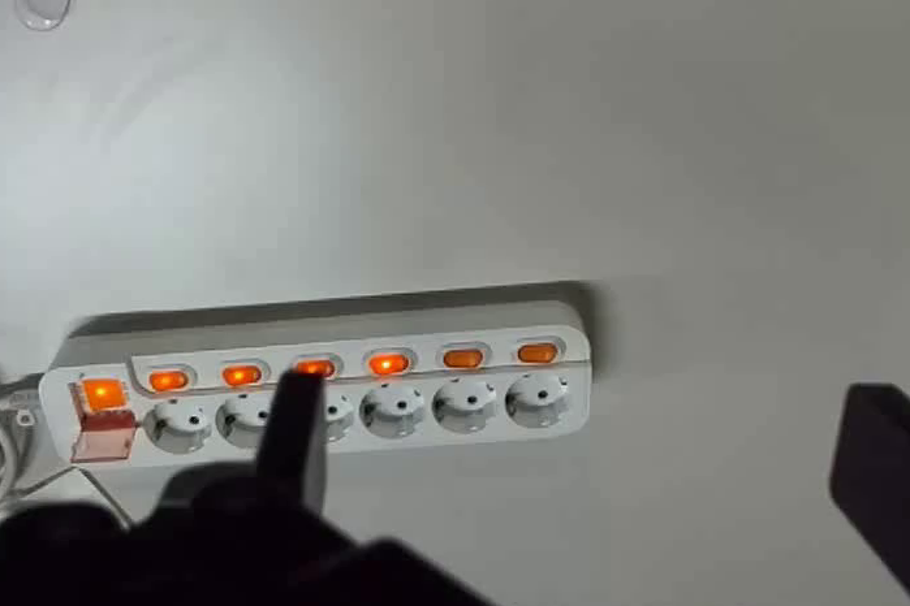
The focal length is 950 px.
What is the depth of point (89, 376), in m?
0.54
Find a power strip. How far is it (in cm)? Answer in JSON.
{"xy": [350, 332], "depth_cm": 54.2}
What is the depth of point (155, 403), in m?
0.56
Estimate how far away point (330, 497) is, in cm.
63.7
